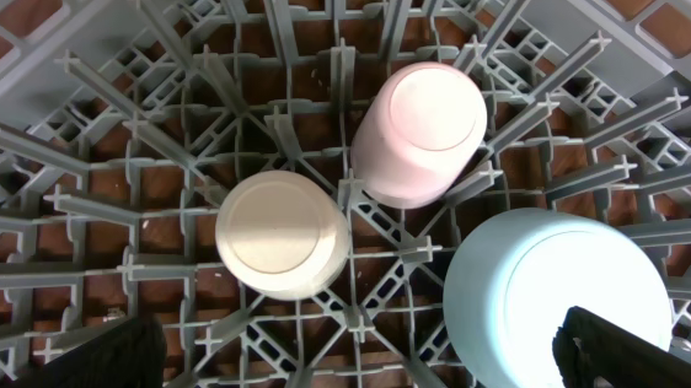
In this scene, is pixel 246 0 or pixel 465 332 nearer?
pixel 465 332

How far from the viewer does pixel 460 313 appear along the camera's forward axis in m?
0.222

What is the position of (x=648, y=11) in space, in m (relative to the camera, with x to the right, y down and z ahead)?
(0.192, -0.116, 0.248)

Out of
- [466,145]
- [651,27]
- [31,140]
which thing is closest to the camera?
[466,145]

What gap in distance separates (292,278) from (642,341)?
0.140m

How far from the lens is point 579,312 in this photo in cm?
8.8

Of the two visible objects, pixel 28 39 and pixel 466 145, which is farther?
pixel 28 39

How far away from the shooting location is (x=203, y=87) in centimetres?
30.5

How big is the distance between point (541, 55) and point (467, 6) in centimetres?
7.0

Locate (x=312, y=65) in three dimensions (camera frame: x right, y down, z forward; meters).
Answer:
(-0.025, -0.101, 0.315)

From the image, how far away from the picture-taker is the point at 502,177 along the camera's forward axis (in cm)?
28.8

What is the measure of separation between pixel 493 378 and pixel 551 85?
202 millimetres

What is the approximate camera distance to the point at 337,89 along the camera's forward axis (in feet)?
0.895

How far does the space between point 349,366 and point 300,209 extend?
14.2 centimetres

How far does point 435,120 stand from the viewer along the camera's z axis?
20.1 cm

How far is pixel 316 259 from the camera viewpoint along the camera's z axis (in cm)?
18.7

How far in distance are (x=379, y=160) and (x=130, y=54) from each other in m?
0.219

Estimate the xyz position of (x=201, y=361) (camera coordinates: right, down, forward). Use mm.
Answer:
(-96, 112, 265)

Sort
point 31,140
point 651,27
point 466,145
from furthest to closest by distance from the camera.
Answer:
point 651,27
point 31,140
point 466,145

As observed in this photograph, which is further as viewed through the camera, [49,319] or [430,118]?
[49,319]

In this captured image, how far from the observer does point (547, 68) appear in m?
0.320

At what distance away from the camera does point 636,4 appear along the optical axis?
253mm

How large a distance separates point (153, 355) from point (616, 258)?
21.2 centimetres
